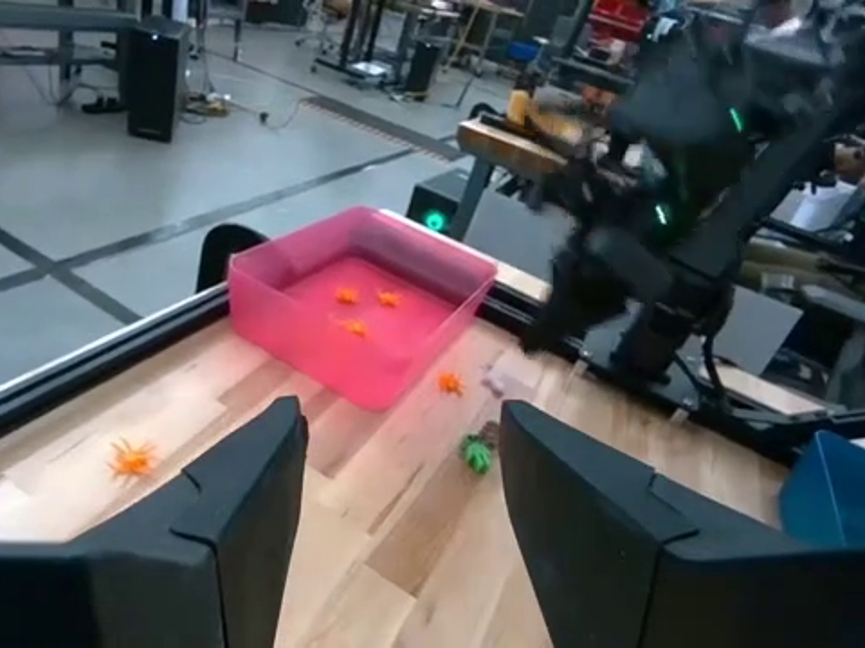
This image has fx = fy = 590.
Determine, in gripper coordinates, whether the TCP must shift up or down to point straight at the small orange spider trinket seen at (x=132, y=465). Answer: down
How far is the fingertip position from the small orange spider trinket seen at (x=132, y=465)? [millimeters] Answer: approximately 325 millimeters
